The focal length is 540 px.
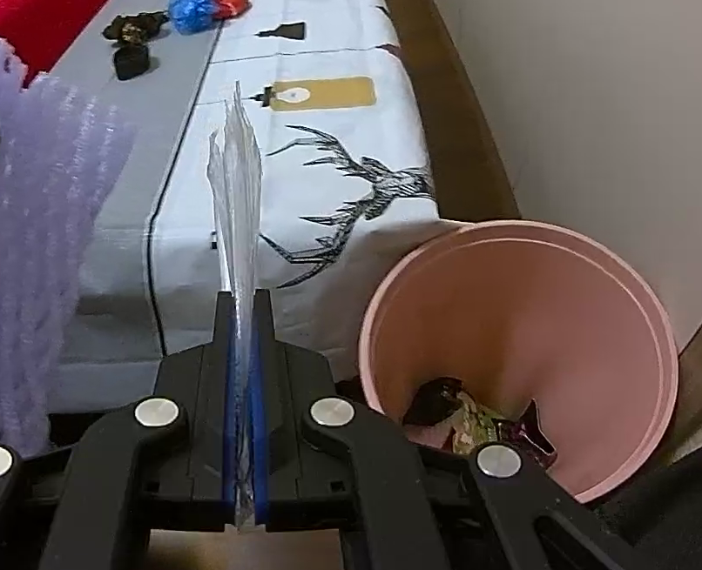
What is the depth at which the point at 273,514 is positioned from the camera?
7.3 centimetres

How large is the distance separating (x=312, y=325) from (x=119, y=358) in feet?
0.567

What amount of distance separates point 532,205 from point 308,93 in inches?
14.53

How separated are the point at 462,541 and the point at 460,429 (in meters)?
0.480

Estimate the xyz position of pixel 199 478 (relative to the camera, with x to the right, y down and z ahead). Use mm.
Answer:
(-21, 29, 74)

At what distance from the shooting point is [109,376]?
0.444 metres

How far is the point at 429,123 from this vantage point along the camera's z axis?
1.012 m

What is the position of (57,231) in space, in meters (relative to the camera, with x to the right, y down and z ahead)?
(-0.093, -0.015, 0.153)

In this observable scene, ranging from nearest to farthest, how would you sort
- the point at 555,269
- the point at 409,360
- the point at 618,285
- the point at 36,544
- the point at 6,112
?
the point at 36,544, the point at 6,112, the point at 618,285, the point at 555,269, the point at 409,360

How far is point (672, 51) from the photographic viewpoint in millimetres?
323

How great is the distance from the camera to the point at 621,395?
41.8 centimetres

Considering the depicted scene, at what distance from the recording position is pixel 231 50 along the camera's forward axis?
60.8 cm

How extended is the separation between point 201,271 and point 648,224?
0.374 metres

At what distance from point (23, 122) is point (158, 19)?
63.3cm

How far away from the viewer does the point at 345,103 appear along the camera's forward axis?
1.698 feet

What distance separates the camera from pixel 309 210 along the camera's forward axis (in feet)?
1.385

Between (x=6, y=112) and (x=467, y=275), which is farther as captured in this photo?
(x=467, y=275)

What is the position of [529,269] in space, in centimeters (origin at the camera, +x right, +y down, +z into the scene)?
(16.3, -0.9, 47.0)

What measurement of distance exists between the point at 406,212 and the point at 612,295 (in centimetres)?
19.9

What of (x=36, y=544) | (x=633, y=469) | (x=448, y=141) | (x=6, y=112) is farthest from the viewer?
(x=448, y=141)

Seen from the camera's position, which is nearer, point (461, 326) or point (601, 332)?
point (601, 332)

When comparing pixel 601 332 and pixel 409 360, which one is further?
pixel 409 360

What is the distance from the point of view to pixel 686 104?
1.053 feet
